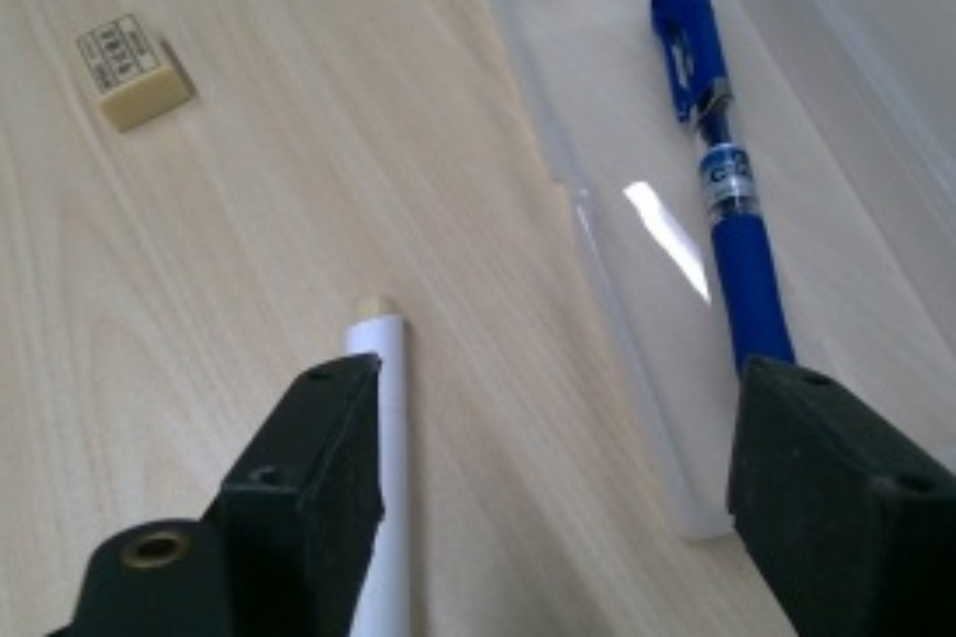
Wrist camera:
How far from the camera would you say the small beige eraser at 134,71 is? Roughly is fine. 0.21 meters.
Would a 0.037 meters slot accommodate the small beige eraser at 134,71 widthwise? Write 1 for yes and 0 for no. 1
